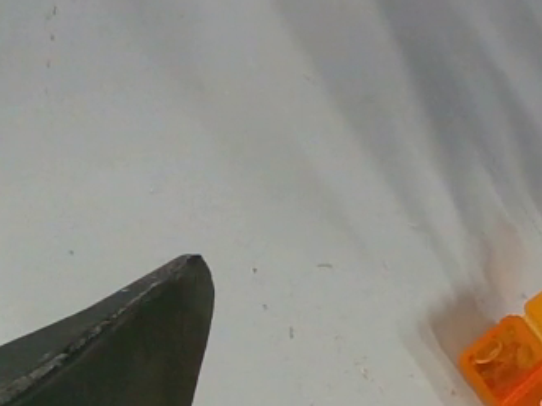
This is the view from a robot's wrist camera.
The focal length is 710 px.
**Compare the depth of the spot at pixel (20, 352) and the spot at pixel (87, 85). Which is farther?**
spot at pixel (87, 85)

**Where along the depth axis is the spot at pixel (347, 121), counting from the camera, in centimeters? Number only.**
38.4

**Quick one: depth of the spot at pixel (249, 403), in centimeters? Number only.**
32.4

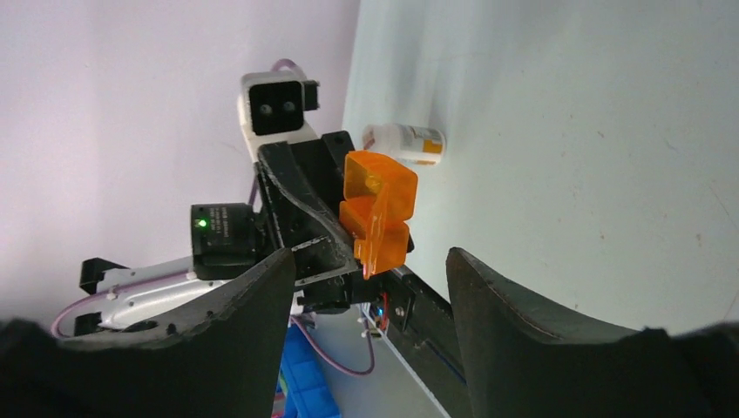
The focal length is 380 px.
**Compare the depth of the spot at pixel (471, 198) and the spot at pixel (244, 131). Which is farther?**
spot at pixel (471, 198)

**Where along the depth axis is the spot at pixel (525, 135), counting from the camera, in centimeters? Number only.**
39.0

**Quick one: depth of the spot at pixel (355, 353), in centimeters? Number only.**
72.5

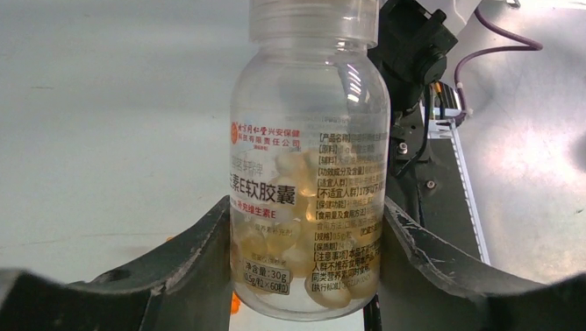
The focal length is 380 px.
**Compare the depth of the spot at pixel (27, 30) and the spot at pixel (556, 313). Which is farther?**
spot at pixel (27, 30)

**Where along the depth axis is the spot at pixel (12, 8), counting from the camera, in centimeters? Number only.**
55.3

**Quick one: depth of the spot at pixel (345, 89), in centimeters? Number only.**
10.2

